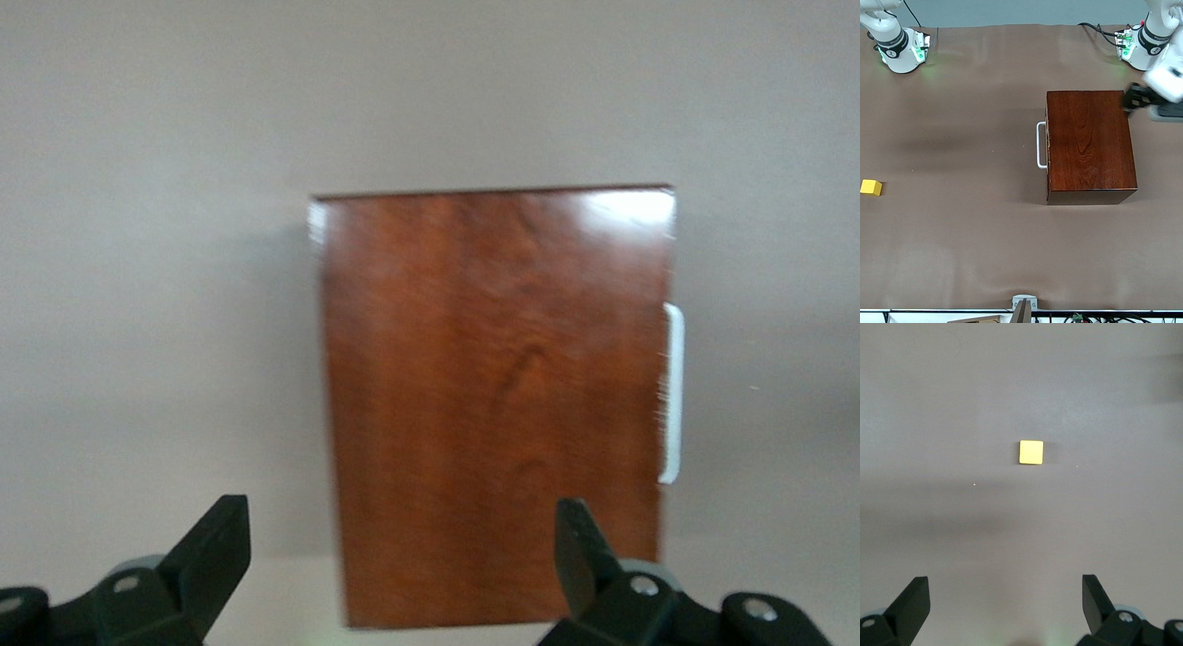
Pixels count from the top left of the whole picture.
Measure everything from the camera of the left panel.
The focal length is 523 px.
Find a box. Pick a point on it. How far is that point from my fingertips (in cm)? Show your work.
Where the fingertips would meet: pixel (401, 526), depth ~ 16.4 cm
Box: pixel (499, 405), depth ~ 39.2 cm
Forward = object depth - fingertip depth = 39.2 - 16.4 = 22.8 cm
Right of the fingertips ~ 5.9 cm
Down from the fingertips ~ -0.4 cm
Total distance = sqrt(forward**2 + right**2 + down**2) = sqrt(22.8**2 + 5.9**2 + (-0.4)**2) = 23.6 cm
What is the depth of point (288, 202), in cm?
57.5
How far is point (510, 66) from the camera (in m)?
0.556
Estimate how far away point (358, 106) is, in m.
0.560
